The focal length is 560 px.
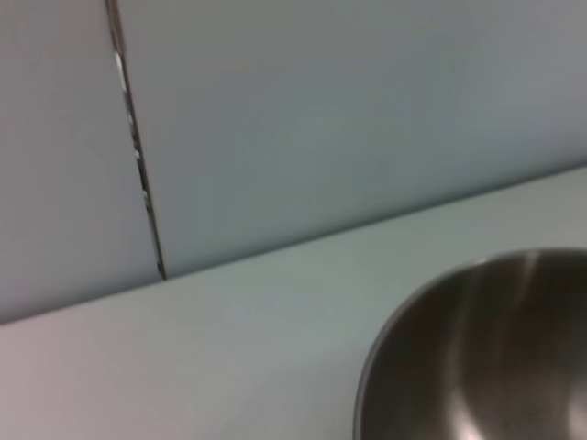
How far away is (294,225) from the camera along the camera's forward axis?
426 millimetres

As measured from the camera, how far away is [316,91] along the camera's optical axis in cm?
35.6

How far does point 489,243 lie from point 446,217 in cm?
4.1

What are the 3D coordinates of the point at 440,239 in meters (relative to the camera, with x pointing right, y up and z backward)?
(0.122, -0.014, -0.447)

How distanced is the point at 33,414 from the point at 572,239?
0.404m

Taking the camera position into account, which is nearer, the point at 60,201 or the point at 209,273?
the point at 60,201

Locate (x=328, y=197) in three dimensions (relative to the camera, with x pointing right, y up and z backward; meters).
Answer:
(0.031, 0.019, -0.420)

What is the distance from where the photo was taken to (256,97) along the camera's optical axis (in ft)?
1.127

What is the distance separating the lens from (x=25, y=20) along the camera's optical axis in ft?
0.931

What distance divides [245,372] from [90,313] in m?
0.122

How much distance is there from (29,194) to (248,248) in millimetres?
155

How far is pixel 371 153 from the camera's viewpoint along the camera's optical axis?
16.02 inches

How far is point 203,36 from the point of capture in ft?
1.011

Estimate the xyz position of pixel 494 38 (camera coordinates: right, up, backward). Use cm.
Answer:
(14.2, 12.6, -38.6)

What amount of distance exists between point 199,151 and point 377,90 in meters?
0.125

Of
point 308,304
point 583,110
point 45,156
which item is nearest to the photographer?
point 45,156

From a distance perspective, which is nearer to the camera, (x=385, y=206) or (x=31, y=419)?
(x=31, y=419)

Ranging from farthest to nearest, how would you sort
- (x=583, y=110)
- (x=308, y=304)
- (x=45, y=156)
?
(x=583, y=110)
(x=308, y=304)
(x=45, y=156)

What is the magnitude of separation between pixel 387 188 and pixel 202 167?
0.504 ft

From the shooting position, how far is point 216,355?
365 mm

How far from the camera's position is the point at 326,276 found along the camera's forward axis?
1.371 ft

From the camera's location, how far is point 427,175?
1.464 feet
